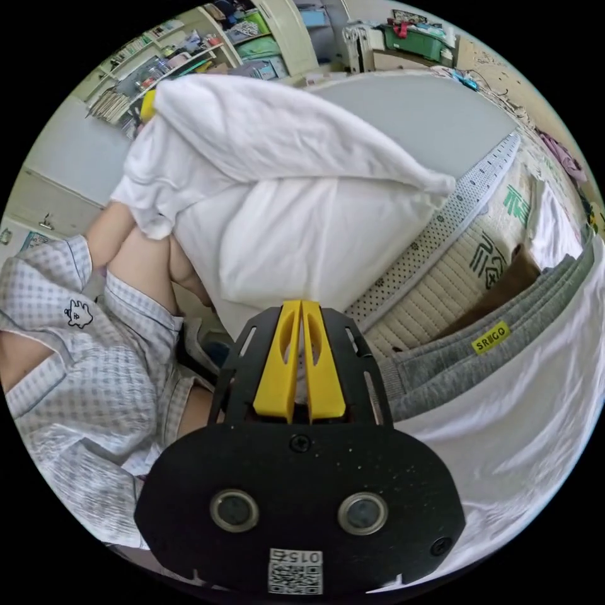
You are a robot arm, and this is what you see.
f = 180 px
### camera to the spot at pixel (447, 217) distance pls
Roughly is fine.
8 inches

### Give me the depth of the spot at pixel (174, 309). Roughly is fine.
21 inches

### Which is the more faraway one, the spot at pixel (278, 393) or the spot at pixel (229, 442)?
The spot at pixel (278, 393)

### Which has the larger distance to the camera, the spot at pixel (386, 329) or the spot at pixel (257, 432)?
The spot at pixel (386, 329)

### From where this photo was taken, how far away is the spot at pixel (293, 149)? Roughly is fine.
8 inches

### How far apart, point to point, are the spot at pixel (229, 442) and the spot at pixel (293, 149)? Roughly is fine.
13 inches

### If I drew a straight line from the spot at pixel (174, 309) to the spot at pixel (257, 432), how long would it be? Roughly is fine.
26 inches

